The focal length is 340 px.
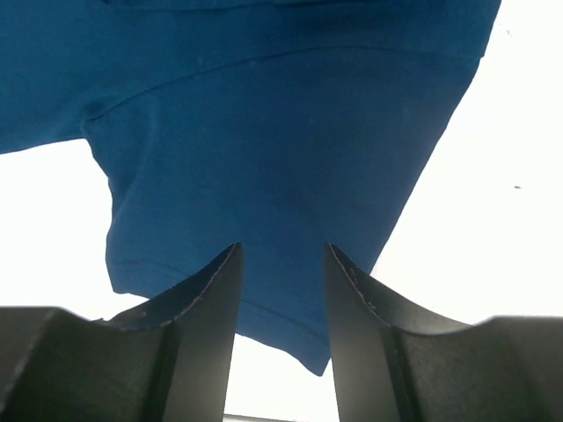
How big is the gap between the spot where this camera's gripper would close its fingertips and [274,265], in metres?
0.070

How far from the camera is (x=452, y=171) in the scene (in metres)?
0.182

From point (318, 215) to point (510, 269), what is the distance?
113mm

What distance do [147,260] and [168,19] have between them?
0.475 ft

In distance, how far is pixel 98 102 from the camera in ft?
0.645

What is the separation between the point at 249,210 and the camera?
208 mm

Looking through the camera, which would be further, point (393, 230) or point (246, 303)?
point (246, 303)

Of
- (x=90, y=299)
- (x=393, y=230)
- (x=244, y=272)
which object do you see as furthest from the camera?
(x=90, y=299)

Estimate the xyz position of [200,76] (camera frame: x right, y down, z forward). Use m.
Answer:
(-0.044, -0.075, 0.184)

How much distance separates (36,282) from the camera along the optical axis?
0.258m

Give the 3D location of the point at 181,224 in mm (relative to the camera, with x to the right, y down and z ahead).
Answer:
(-64, 6, 216)

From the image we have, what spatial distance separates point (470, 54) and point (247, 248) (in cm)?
15.7

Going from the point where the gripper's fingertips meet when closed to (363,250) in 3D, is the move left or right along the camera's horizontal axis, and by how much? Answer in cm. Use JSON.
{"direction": "right", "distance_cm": 4.9}

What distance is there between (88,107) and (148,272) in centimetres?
10.9

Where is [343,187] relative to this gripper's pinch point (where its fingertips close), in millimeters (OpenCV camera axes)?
(36, -33, 44)

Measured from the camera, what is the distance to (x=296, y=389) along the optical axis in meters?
0.249

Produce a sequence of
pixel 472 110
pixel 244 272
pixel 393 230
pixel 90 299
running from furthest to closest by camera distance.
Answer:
pixel 90 299, pixel 244 272, pixel 393 230, pixel 472 110

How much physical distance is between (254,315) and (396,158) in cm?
13.5

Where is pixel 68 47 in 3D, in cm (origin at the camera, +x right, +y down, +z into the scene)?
(-12.1, -9.5, 19.2)

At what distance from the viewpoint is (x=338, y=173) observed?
0.628 ft

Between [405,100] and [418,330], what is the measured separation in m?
0.141

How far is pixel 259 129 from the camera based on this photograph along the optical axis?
0.190 meters

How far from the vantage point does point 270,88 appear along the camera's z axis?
18.1cm

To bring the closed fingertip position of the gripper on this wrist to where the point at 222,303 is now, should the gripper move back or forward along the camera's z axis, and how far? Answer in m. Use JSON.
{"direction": "back", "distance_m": 0.044}

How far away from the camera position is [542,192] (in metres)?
0.177

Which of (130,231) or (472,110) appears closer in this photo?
(472,110)
